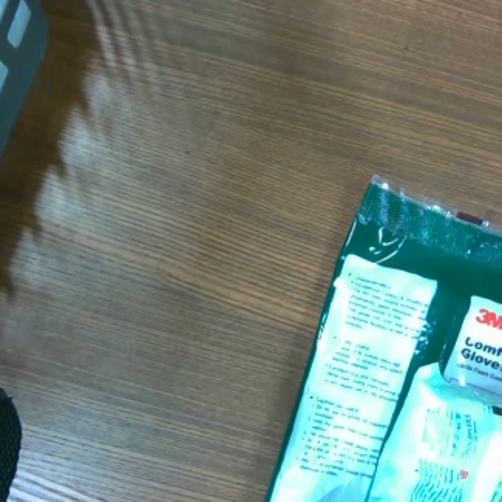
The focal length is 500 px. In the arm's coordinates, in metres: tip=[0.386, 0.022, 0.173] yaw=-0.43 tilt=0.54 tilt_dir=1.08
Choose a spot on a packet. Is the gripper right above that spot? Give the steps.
Packet: pixel (450, 317)
Spot straight below the gripper: (266, 327)
Error right in the image ≈ 0.099 m
Error up in the image ≈ 0.007 m
Image right, in the arm's axes = (cos(yaw), sin(yaw)) = (cos(-0.43), sin(-0.43)) = (0.909, -0.417)
Image up, in the arm's axes = (-sin(yaw), cos(yaw)) = (0.417, 0.909)
Move = error right × image right + error up × image up = 0.099 × (0.909, -0.417) + 0.007 × (0.417, 0.909) = (0.093, -0.035) m
New position = tip + move = (0.386, 0.022) + (0.093, -0.035) = (0.479, -0.013) m
Distance to move = √(0.093² + (-0.035)²) = 0.099 m
Lined up (within 0.02 m)? 0.099 ≥ 0.02, so no
